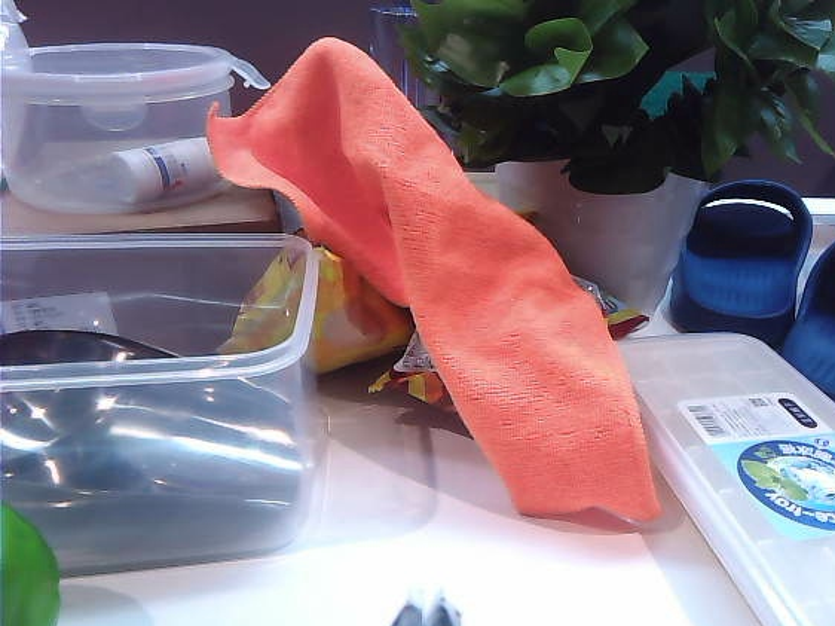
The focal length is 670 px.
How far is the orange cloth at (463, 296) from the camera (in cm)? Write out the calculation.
Physical size: about 31.4 cm
Opposite edges: (275, 84), (657, 515)
Apparent size = sqrt((657 - 275)^2 + (515 - 84)^2) = 576 px
Depth = focal length * physical size / apparent size = 670 * 31.4 / 576 = 36.5 cm
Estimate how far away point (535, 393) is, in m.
0.317
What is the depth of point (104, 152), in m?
0.411
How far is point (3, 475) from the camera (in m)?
0.261
